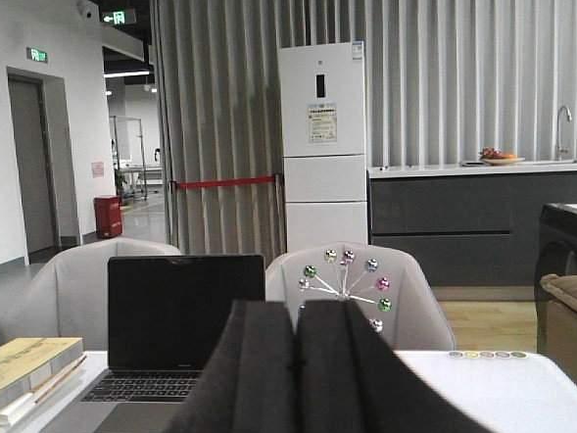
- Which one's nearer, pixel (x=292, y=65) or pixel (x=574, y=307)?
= pixel (x=574, y=307)
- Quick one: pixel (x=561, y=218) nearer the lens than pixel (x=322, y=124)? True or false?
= True
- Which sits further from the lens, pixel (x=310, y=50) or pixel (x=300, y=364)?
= pixel (x=310, y=50)
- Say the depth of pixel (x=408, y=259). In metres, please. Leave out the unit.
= 1.11
